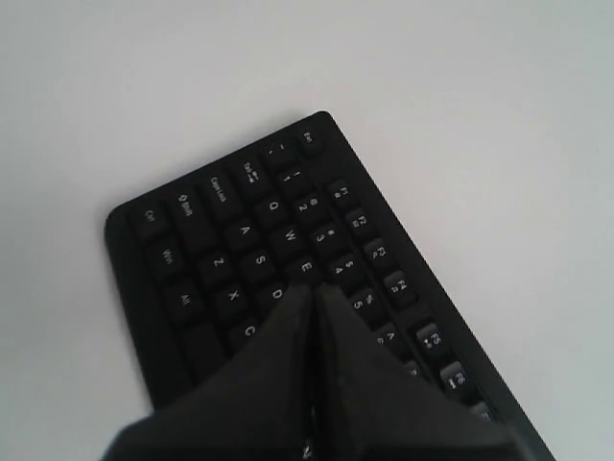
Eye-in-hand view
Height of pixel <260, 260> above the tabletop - 0.020 m
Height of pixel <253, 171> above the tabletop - 0.020 m
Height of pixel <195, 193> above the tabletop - 0.018 m
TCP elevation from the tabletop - 0.125 m
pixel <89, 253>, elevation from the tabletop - 0.000 m
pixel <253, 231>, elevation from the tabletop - 0.020 m
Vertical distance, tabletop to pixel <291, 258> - 0.019 m
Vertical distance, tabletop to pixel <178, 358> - 0.016 m
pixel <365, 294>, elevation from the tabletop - 0.022 m
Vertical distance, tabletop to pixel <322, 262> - 0.020 m
